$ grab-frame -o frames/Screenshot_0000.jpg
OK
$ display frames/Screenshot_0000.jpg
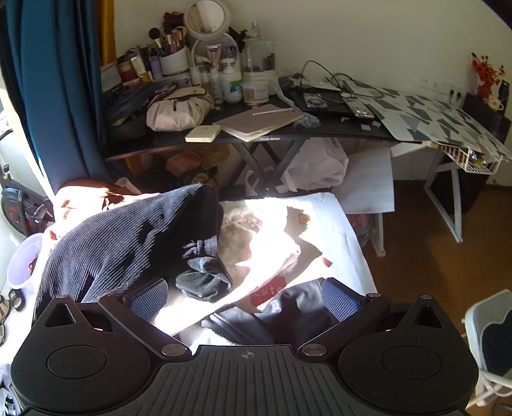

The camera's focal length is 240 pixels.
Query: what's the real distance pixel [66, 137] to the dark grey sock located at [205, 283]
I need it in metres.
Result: 0.590
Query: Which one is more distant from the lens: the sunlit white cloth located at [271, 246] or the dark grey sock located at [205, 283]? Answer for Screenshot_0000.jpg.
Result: sunlit white cloth
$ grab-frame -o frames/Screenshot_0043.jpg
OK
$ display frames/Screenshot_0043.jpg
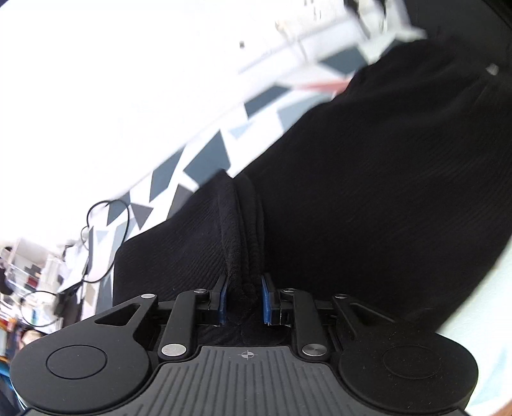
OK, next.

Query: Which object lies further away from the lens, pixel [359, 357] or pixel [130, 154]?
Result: pixel [130, 154]
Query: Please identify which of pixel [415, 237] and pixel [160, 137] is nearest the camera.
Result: pixel [415, 237]
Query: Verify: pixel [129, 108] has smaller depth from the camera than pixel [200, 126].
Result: yes
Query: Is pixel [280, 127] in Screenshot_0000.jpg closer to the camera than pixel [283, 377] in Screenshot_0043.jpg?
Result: no
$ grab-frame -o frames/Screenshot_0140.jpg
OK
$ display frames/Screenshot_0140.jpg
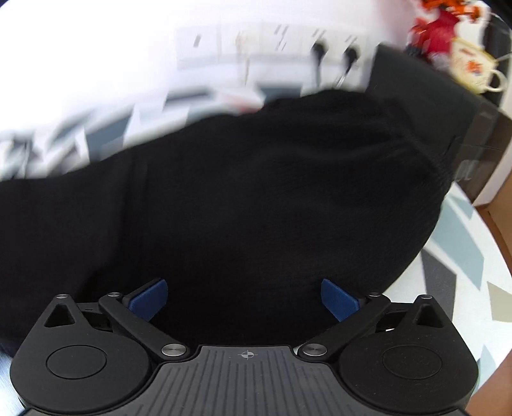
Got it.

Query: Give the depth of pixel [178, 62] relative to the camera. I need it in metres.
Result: 0.253
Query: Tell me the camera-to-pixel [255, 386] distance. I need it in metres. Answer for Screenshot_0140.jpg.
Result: 0.045
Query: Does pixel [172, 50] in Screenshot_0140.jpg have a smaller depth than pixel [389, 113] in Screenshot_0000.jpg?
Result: yes
